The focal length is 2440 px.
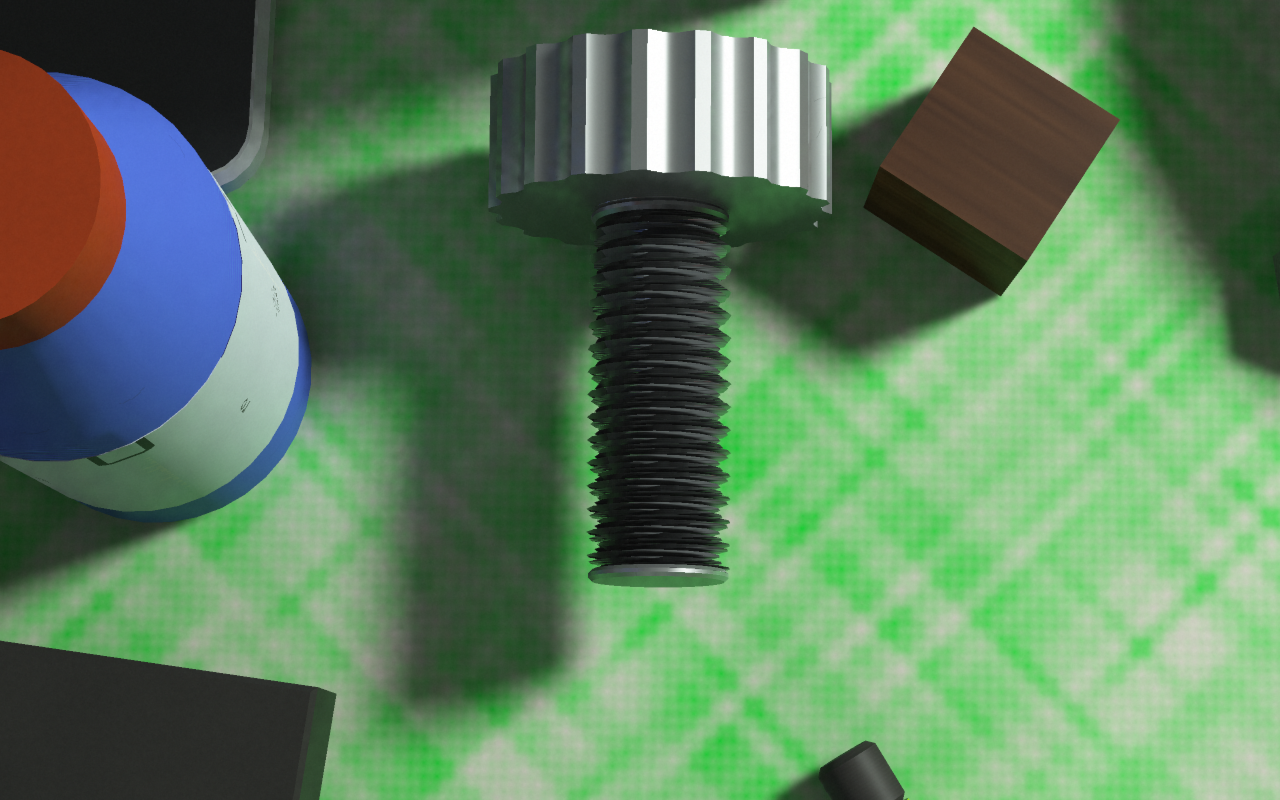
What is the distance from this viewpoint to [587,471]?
14.16 inches

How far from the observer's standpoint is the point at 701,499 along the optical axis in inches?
12.92

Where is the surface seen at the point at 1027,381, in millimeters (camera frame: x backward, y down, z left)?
(-362, -3, -57)

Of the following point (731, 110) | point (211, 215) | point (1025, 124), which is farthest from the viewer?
point (1025, 124)

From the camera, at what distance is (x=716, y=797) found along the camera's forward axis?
0.35 meters

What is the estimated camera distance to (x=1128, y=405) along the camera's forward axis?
36.2cm

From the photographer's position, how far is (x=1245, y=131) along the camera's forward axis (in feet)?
1.21

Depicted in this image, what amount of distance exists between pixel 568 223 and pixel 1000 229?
6.1 centimetres

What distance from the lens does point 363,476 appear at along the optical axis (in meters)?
0.36

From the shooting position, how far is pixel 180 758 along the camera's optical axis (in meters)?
0.33

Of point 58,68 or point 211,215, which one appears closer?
point 211,215

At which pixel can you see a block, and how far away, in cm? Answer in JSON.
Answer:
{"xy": [988, 161], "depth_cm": 34.2}

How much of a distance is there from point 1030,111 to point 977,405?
4.5 cm

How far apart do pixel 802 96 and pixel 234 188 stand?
0.09 meters

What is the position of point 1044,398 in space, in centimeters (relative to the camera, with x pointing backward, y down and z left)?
(-36.2, 0.0, -6.0)

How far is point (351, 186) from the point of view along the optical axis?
36.6 centimetres

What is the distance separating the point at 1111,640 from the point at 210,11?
0.16 m

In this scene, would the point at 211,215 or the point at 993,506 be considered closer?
the point at 211,215
